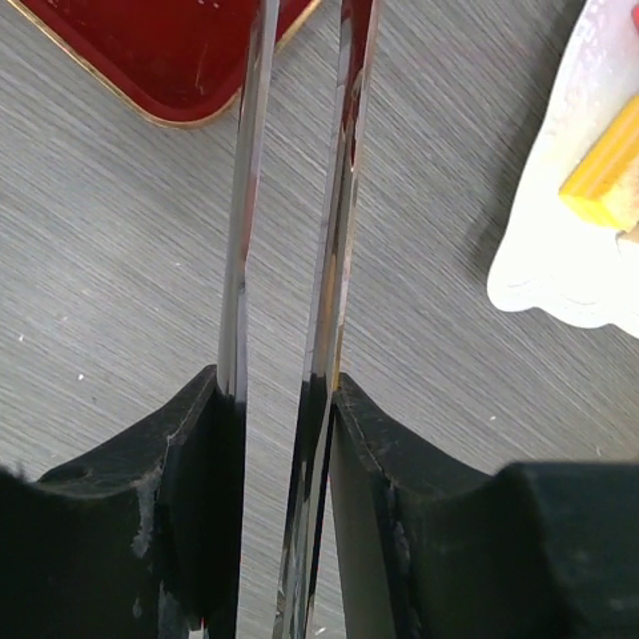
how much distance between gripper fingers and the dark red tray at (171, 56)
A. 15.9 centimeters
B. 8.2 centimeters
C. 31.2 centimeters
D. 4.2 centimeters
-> A
